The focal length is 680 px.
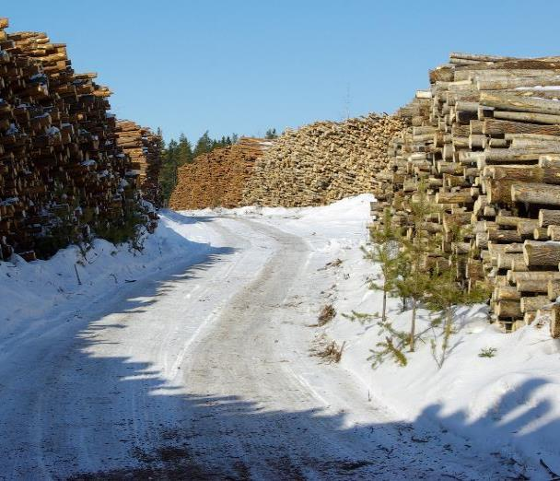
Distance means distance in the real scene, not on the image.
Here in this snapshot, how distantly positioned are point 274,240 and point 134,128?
1086cm

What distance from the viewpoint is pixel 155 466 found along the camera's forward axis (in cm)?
512

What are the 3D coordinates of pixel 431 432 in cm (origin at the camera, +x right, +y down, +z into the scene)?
(131, 166, 585)

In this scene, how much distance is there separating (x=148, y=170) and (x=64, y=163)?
644 inches

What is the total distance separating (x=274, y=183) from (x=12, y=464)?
114 ft

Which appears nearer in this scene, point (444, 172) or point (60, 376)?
point (60, 376)

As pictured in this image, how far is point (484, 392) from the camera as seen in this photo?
5855mm

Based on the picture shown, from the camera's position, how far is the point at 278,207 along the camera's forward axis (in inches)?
1526

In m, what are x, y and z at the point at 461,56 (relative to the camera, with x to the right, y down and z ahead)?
(3.37, -3.40, 12.54)

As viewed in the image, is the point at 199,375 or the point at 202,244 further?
the point at 202,244

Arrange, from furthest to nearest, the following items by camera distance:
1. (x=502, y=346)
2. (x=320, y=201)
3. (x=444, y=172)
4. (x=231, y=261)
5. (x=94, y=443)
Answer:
(x=320, y=201) → (x=231, y=261) → (x=444, y=172) → (x=502, y=346) → (x=94, y=443)

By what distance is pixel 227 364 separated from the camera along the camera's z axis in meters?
8.38

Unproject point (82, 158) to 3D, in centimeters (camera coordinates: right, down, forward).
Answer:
(-504, -208, 1730)

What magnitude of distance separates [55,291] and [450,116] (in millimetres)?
7780

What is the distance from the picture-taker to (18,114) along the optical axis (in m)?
13.7

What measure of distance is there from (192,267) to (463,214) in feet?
30.5

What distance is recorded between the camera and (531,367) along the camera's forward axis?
235 inches

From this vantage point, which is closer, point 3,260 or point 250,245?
point 3,260

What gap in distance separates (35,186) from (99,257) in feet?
7.36

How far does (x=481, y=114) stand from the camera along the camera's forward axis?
8.78 m

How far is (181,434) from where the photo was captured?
19.2 ft

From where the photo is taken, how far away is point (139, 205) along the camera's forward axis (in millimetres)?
20359

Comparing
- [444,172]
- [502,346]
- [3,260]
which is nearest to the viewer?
[502,346]
